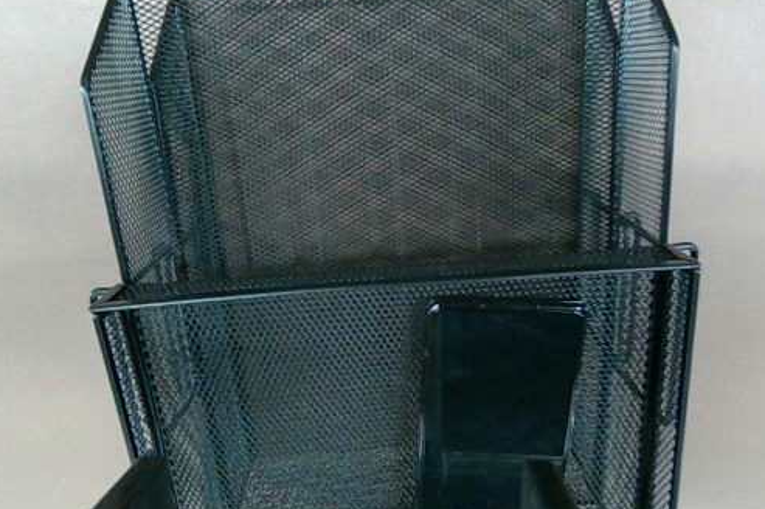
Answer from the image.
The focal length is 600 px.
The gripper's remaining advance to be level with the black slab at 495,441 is 4.4 inches.
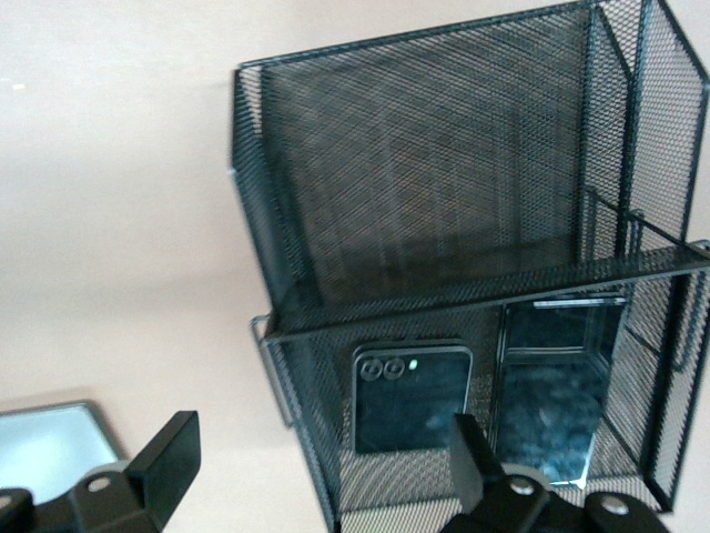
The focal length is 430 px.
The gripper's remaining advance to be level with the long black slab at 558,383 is 3.9 inches.
